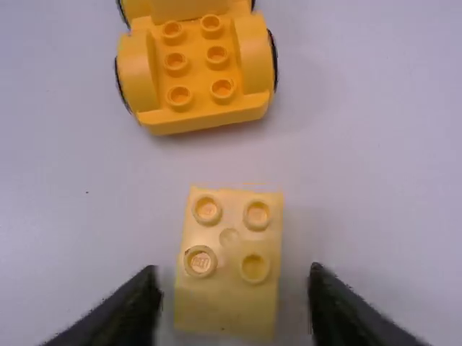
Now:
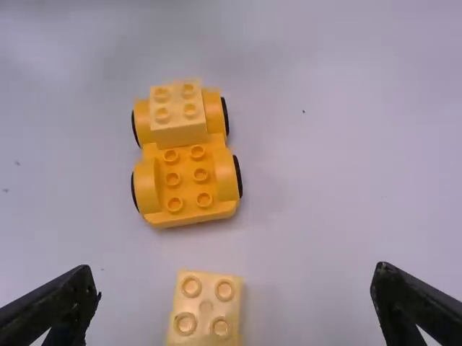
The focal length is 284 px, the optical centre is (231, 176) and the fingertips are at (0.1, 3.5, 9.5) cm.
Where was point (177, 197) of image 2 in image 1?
[183, 86]
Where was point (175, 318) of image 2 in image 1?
[185, 254]
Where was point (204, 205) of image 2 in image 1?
[223, 97]
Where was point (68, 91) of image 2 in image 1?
out of view
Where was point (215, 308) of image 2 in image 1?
[244, 240]
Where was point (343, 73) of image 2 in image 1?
out of view
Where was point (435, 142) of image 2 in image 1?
out of view
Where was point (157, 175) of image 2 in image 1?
[151, 54]
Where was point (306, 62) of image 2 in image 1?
out of view
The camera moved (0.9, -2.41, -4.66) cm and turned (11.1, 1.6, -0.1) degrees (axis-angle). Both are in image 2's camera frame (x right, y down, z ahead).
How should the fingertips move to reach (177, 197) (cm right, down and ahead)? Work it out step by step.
Same point in image 1: (183, 86)
Lens distortion: small
With the camera's turn undone = (183, 86) rotated by (-11.1, -1.6, 0.1) degrees = (177, 143)
Disparity in y = 143 - 197 = -54 px
Pixels from centre = 143 - 176 = -33 px
Depth = (focal length * move down - pixels from centre * move ahead) / disparity = (284 * (-2.41) - (-33) * (-4.66)) / (-54) = (-684.44 - 153.78) / (-54) = -838.22 / (-54) = 15.5 cm
Right of the camera = (x - centre x) * depth / focal length = (177 - 231) * 15.5 / 284 = -2.9 cm
Down from the camera = (y - centre y) * depth / focal length = (197 - 176) * 15.5 / 284 = 1.1 cm
Offset = (right, down, depth) - fingertips = (-2.9, 1.1, 15.5) - (0.1, 3.5, 9.5) = (-3.0, -2.4, 6.0) cm
Between the fingers? no
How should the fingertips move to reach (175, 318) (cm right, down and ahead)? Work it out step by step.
Same point in image 1: (185, 254)
Lens distortion: small
With the camera's turn undone = (185, 254) rotated by (-11.1, -1.6, 0.1) degrees = (173, 318)
Disparity in x = 173 - 175 = -2 px, too small to triangulate
Estimated depth ≈ 12.5 cm
Right of the camera = (x - centre x) * depth / focal length = (175 - 231) * 12.5 / 284 = -2.5 cm
Down from the camera = (y - centre y) * depth / focal length = (318 - 176) * 12.5 / 284 = 6.2 cm
Offset = (right, down, depth) - fingertips = (-2.5, 6.2, 12.5) - (0.1, 3.5, 9.5) = (-2.6, 2.7, 3.0) cm
Between the fingers? no
